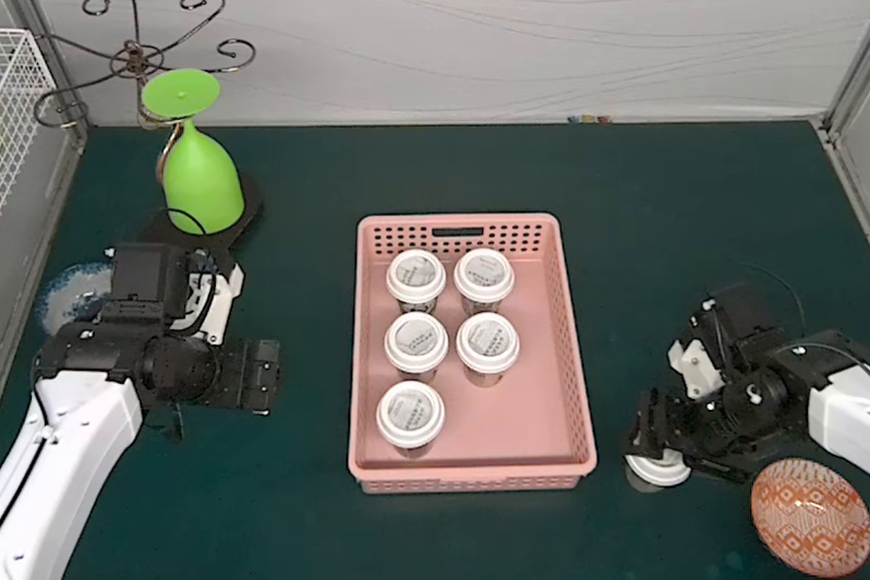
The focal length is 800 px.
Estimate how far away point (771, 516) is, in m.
0.853
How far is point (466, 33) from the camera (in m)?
1.161
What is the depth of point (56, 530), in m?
0.467
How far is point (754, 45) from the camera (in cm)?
118.1
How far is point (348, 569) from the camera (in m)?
0.819
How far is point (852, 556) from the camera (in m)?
0.790
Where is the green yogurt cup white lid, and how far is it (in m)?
(415, 278), 0.982 m
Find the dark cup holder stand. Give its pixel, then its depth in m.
(134, 59), 0.851 m
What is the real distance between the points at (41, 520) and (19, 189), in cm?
38.7
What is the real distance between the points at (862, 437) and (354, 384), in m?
0.495
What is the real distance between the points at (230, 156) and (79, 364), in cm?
36.4
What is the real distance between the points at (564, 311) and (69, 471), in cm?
58.5
